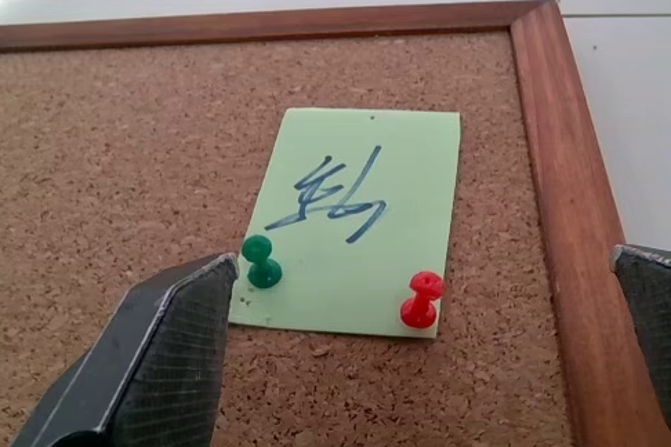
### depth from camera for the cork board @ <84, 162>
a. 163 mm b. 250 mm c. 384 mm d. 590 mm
a

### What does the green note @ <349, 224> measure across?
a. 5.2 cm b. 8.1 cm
a

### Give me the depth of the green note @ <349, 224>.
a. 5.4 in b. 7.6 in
a

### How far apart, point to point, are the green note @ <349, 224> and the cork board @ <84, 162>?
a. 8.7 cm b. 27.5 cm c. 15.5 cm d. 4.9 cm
a

